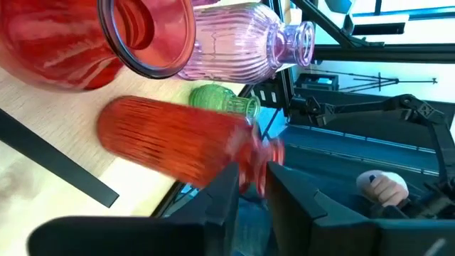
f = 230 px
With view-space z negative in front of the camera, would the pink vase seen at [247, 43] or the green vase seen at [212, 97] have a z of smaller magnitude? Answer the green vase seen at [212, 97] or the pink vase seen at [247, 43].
The pink vase.

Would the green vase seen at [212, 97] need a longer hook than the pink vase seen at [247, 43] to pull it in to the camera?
Yes.

